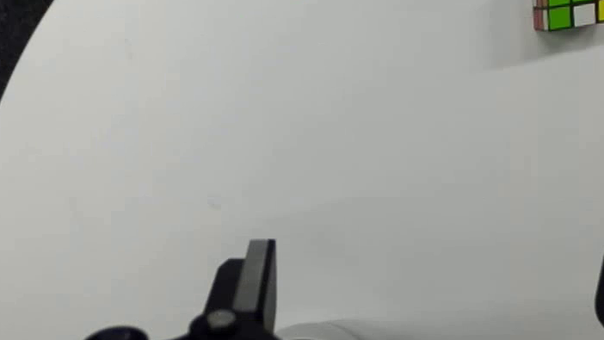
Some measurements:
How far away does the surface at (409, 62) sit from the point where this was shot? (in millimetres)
The depth of the surface at (409, 62) is 538 mm.
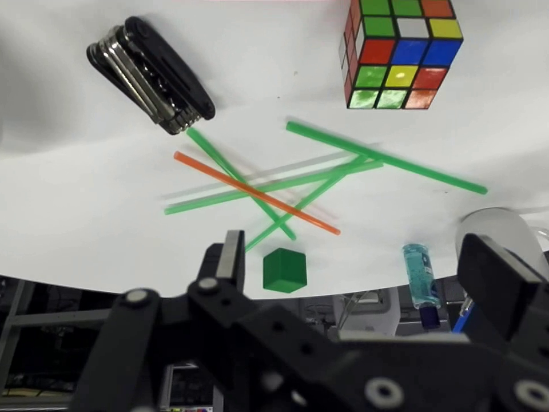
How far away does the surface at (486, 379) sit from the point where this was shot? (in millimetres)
The depth of the surface at (486, 379) is 83 mm.
